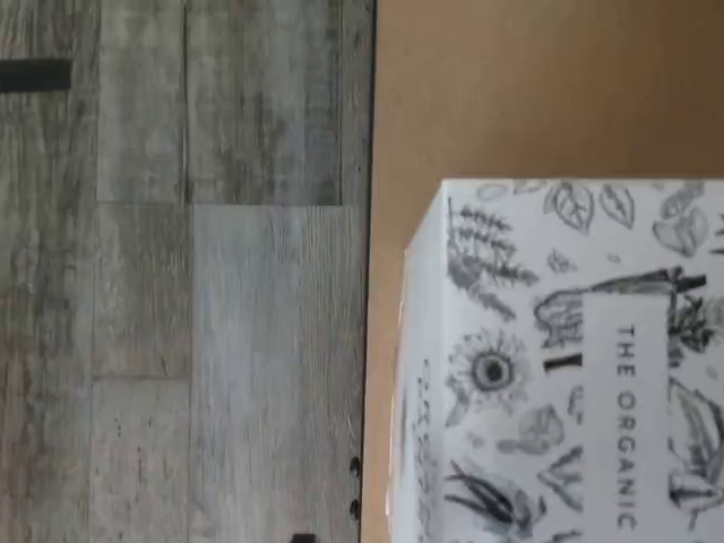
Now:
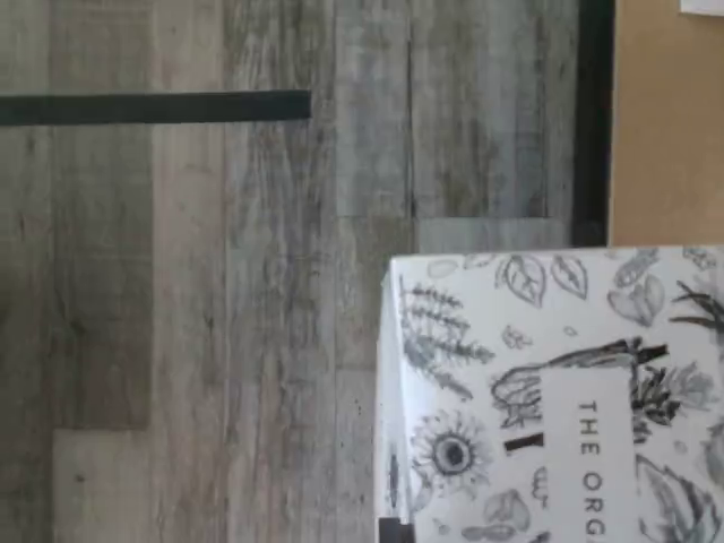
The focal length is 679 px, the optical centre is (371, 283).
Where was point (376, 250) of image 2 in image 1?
[143, 241]
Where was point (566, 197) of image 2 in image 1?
[363, 182]
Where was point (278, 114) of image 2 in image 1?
[33, 85]
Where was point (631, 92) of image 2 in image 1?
[392, 45]
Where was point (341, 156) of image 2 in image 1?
[104, 132]
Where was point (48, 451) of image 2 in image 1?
out of view
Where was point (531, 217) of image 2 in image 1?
[322, 205]
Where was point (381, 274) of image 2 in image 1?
[151, 268]
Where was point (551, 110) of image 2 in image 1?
[345, 83]
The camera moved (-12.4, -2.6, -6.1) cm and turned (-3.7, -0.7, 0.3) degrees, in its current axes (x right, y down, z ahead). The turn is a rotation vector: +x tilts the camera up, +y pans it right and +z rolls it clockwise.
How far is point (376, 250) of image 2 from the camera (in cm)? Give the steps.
Match in image 1: (143, 241)
Lens distortion: small
With the camera's turn undone = (143, 241) rotated by (3.7, 0.7, -0.3) degrees = (151, 198)
Parallax in x = 151 - 376 = -225 px
Pixels from centre = 151 - 371 = -220 px
Depth = (focal length * move right - pixels from centre * move ahead) / parallax = (679 * (-12.4) - (-220) * (-6.1)) / (-225) = (-8419.6 - 1342) / (-225) = -9761.6 / (-225) = 43.4 cm
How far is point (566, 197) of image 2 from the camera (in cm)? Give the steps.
Match in image 1: (363, 182)
Lens distortion: small
With the camera's turn undone = (363, 182) rotated by (3.7, 0.7, -0.3) degrees = (371, 137)
Parallax in x = 371 - 566 = -195 px
Pixels from centre = 371 - 371 = 0 px
Depth = (focal length * move right - pixels from centre * move ahead) / parallax = (679 * (-12.4) - 0 * (-6.1)) / (-195) = (-8419.6 - 0) / (-195) = -8419.6 / (-195) = 43.2 cm
